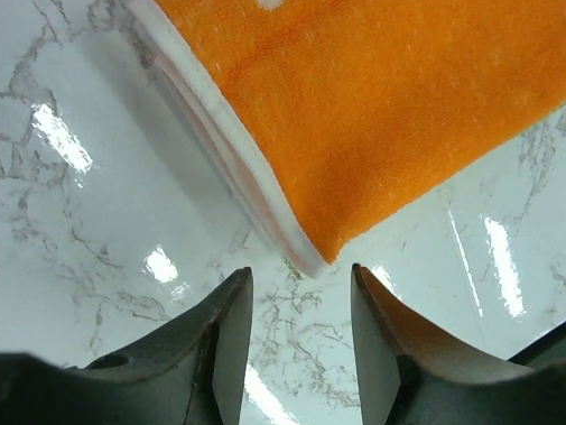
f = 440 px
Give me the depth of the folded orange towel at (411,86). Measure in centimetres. 16.7cm or so.
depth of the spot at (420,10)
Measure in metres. 0.159m.
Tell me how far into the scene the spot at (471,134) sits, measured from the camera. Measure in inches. Looks like 6.9in.
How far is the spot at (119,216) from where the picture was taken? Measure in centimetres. Looks like 17.4cm.
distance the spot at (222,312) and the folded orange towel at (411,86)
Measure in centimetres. Approximately 11.6cm.
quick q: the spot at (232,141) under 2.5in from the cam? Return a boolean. False
